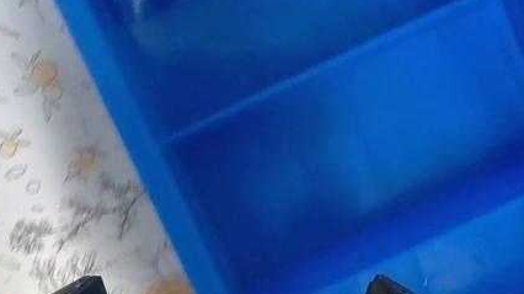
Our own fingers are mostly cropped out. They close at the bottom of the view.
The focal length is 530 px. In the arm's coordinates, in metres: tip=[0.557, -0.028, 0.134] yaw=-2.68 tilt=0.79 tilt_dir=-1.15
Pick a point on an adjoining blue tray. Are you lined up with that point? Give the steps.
Adjoining blue tray: at (401, 89)
Spot straight below the gripper: (224, 232)
Gap right in the picture ≈ 0.090 m
Gap up in the picture ≈ 0.073 m
Picture right, in the arm's axes = (cos(yaw), sin(yaw)) = (cos(-2.68), sin(-2.68)) = (-0.895, -0.445)
Picture up, in the arm's axes = (-sin(yaw), cos(yaw)) = (0.445, -0.895)
Move = gap right * picture right + gap up * picture up = 0.090 * (-0.895, -0.445) + 0.073 * (0.445, -0.895) = (-0.048, -0.105) m
Goal = tip + move = (0.557, -0.028) + (-0.048, -0.105) = (0.509, -0.133) m
Length of the move = sqrt((-0.048)^2 + (-0.105)^2) = 0.115 m
Lined up (within 0.02 m)? 0.115 >= 0.02, so no
